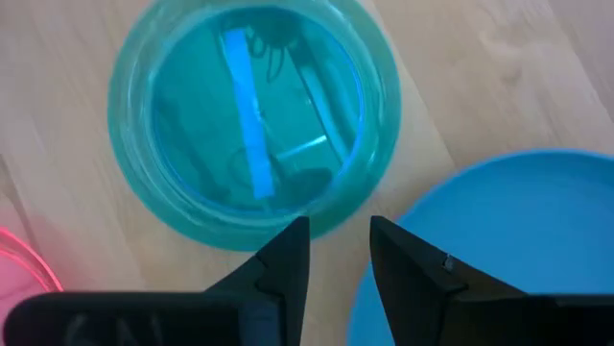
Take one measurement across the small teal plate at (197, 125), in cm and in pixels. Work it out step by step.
True size ~ 16.6 cm
Edges: (108, 125), (398, 125)
Size in pixels = 398 - 108 = 290 px
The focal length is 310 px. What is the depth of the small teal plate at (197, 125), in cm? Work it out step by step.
Depth = focal length * true size / size in pixels = 310 * 16.6 / 290 = 17.7 cm
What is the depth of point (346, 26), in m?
0.18
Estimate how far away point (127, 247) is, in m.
0.17
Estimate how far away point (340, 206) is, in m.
0.17
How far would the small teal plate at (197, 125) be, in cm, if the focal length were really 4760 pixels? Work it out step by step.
Depth = focal length * true size / size in pixels = 4760 * 16.6 / 290 = 272.5 cm
